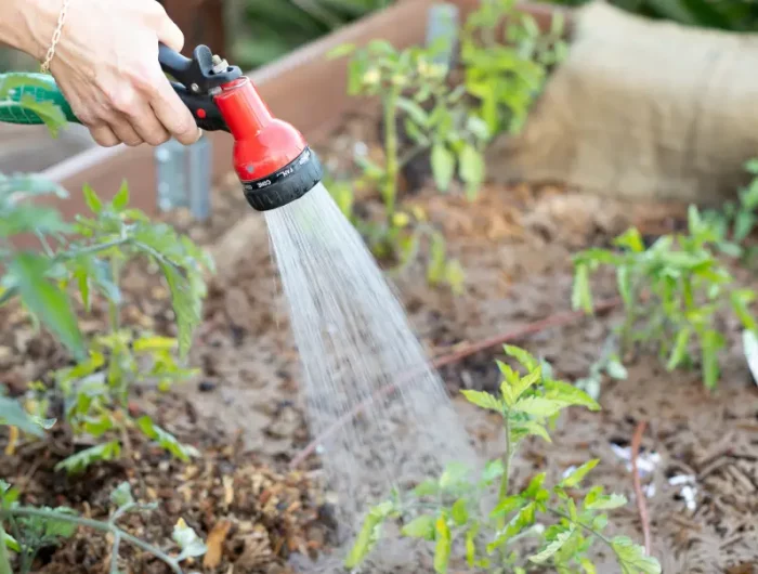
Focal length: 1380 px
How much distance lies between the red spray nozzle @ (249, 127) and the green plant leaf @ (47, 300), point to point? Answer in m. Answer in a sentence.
The segment joining the red spray nozzle @ (249, 127) and the green plant leaf @ (47, 300) has a length of 0.272 m.

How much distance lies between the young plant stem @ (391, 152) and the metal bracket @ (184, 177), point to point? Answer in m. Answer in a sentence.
The segment joining the young plant stem @ (391, 152) and the metal bracket @ (184, 177) has a length of 0.236 m.

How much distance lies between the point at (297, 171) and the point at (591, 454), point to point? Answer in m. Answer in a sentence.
The segment joining the point at (297, 171) and the point at (591, 454) has a length of 0.413 m.

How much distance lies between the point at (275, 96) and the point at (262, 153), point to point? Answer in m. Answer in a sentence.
The segment joining the point at (275, 96) and the point at (262, 153) has a length of 0.683 m.

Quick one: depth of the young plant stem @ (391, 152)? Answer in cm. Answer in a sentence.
The young plant stem @ (391, 152) has a depth from the camera of 147.2 cm.

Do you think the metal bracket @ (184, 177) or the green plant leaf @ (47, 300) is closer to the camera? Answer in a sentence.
Of the metal bracket @ (184, 177) and the green plant leaf @ (47, 300), the lower depth value goes to the green plant leaf.

